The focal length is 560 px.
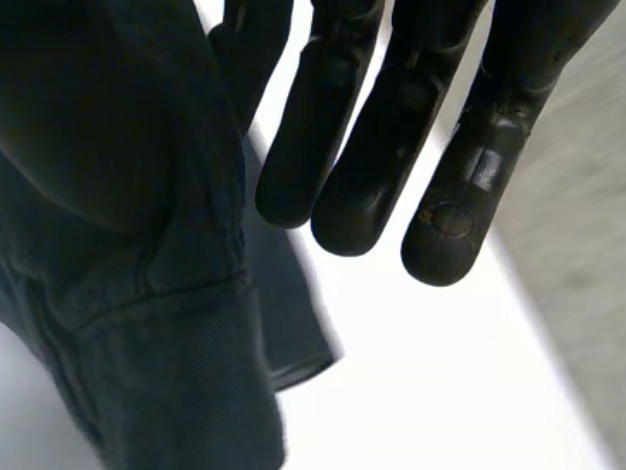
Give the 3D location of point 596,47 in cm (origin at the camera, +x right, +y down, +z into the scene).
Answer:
(33.4, -22.1, 70.0)

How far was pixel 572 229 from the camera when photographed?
72.8cm

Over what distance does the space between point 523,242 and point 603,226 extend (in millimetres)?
98

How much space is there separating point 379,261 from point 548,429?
0.29 m

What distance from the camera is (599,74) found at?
0.70 metres

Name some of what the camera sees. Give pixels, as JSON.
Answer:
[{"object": "shorts", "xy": [183, 389]}]

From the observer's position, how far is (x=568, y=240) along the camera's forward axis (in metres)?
0.73

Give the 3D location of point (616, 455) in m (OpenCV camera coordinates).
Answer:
(0.376, 0.274, 0.707)

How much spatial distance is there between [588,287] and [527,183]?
0.15 metres

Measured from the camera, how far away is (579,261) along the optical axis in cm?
72.5

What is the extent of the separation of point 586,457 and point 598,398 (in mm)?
76

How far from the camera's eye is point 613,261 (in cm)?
70.1

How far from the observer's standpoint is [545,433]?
26.33 inches

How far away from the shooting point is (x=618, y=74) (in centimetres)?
68.9

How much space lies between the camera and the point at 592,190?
28.03 inches
